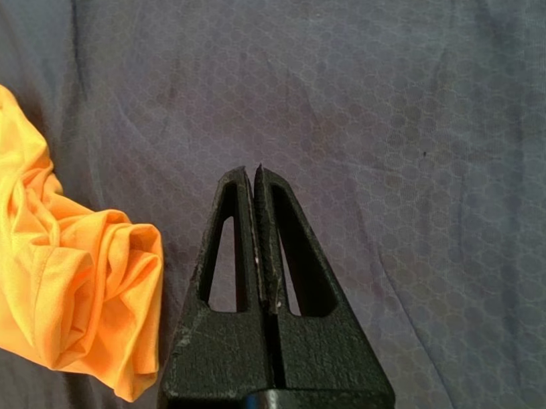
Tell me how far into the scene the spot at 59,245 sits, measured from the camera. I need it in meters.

0.216 m

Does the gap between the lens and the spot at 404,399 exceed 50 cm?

No

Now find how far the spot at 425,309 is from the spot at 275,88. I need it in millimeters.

131 mm

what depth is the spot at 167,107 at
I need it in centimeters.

25.9 cm

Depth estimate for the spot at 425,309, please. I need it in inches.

7.5 in

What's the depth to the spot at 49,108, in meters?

0.299 m

